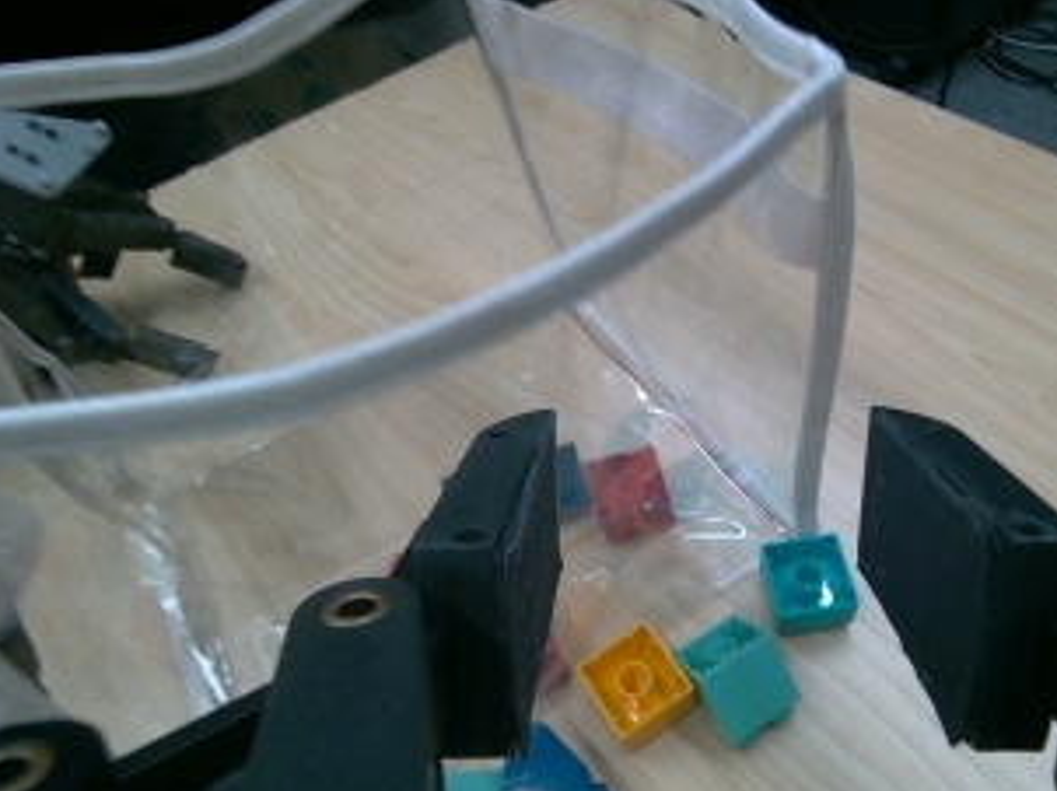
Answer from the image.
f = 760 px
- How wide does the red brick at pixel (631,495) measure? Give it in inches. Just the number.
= 1.2
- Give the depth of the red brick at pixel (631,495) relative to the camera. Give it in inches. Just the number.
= 12.8
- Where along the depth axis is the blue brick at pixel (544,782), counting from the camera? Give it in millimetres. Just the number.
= 250
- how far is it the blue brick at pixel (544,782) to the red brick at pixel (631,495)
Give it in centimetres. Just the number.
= 11.8
